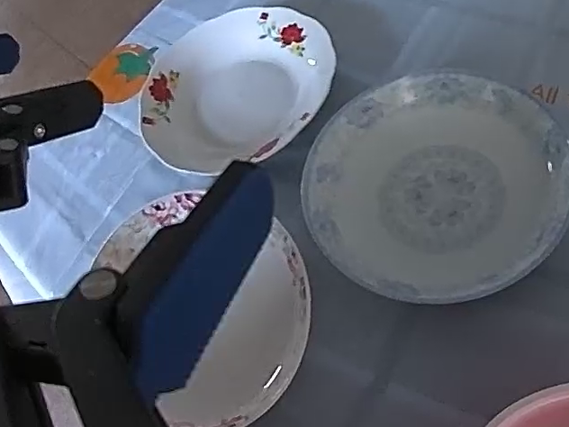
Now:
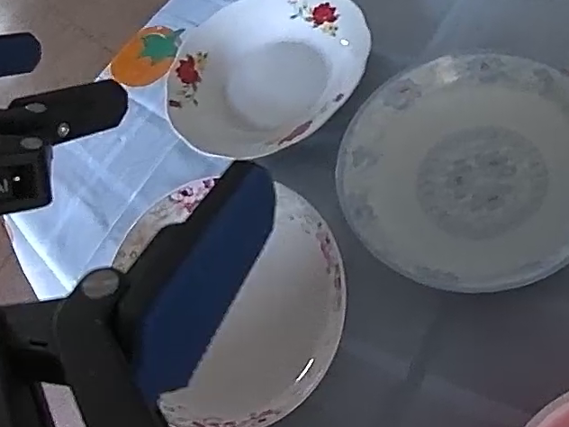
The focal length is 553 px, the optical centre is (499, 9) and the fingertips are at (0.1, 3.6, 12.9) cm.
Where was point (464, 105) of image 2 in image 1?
[424, 124]
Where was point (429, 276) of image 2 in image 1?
[390, 287]
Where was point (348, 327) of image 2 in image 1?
[313, 336]
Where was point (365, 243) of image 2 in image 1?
[328, 257]
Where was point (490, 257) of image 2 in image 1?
[448, 270]
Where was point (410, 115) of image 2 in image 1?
[372, 133]
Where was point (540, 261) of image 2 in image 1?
[497, 274]
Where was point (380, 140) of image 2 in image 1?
[343, 158]
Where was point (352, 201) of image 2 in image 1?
[316, 216]
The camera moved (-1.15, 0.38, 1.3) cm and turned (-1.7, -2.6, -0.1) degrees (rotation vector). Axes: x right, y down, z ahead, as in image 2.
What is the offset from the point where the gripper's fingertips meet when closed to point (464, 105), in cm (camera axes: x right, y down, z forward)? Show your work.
Same point in image 1: (424, 124)
Lens distortion: too large to triangulate
Depth ≈ 38.4 cm
Right of the camera ≈ -2.5 cm
Down from the camera ≈ 6.8 cm
Offset = (right, down, depth) − fingertips = (-2.5, 6.8, 38.4) − (0.1, 3.6, 12.9) = (-2.6, 3.2, 25.5) cm
Is that point where the fingertips would close? no
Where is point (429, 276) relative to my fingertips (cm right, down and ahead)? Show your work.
Same point in image 1: (390, 287)
Lens distortion: too large to triangulate
Depth ≈ 27.4 cm
Right of the camera ≈ -3.8 cm
Down from the camera ≈ 14.5 cm
Offset = (right, down, depth) − fingertips = (-3.8, 14.5, 27.4) − (0.1, 3.6, 12.9) = (-3.9, 10.9, 14.5) cm
Is that point where the fingertips would close? no
